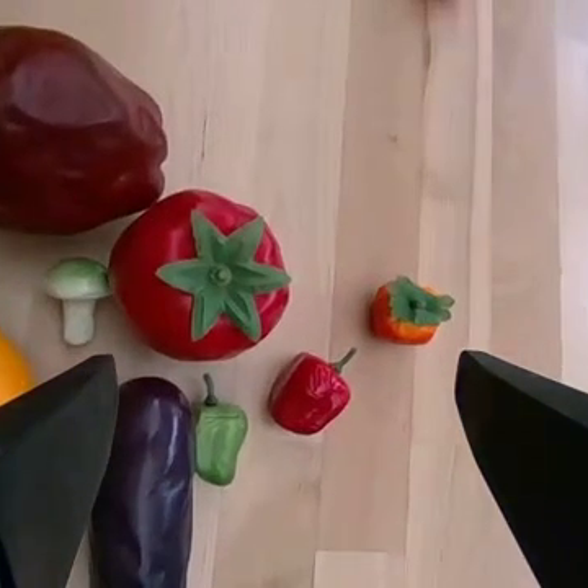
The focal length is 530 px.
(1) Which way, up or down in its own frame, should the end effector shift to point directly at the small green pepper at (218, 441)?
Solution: Go down.
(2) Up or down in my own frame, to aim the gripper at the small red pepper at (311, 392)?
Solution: It's down.
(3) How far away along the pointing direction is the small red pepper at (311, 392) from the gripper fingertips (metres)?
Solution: About 0.106 metres, forward only.
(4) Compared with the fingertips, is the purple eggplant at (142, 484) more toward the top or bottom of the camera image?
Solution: The purple eggplant at (142, 484) is closer to the bottom edge than the fingertips.
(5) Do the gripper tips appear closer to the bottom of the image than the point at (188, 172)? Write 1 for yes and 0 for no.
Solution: 1.
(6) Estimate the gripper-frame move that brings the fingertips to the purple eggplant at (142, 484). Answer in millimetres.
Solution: It's 41 millimetres left, 74 millimetres down and 58 millimetres forward in the gripper's frame.
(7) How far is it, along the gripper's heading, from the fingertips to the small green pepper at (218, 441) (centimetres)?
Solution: 8.7 centimetres more.
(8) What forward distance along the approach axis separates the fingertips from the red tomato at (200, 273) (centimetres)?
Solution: About 8.2 centimetres along the axis.
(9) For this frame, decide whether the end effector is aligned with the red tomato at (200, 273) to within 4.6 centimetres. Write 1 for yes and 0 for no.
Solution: 1
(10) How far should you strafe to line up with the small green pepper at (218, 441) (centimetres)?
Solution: Close to 1.4 centimetres left.
